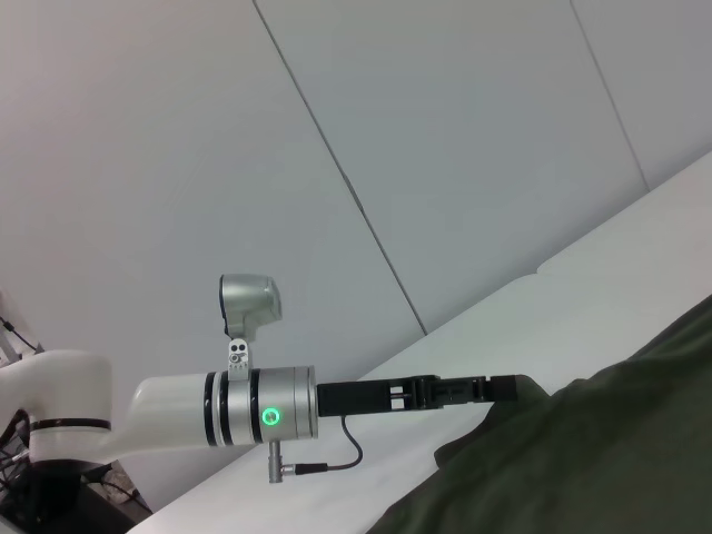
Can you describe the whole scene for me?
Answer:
The view is tilted, with a white and silver robot arm coming in from the left and its black gripper touching a piece of dark green cloth. The cloth lies on a white surface, and a plain grey wall with thin dark seams fills the background.
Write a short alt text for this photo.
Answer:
A white and silver robot arm reaches its black gripper toward dark green fabric on a white surface.
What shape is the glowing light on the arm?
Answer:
The glowing light is shaped like a ring.
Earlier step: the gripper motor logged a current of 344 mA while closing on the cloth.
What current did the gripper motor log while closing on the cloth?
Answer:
344 mA
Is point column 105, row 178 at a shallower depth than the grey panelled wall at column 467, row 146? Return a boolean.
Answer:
True
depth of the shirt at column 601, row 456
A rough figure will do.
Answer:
About 45 centimetres.
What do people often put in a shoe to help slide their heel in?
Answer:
A shoehorn
